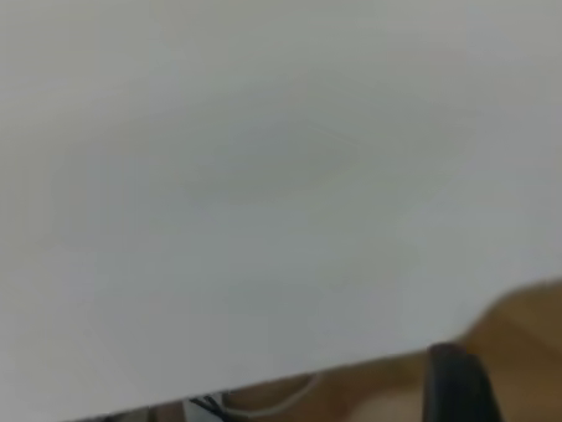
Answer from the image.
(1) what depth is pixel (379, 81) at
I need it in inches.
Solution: Looks like 19.2 in.
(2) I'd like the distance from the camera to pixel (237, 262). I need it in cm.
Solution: It's about 46.5 cm away.
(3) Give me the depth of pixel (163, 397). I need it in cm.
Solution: 44.7 cm or so.
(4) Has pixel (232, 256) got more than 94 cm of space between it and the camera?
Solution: no
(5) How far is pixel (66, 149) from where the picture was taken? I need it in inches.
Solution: Its depth is about 19.4 in.
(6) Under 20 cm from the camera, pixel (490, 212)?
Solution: no
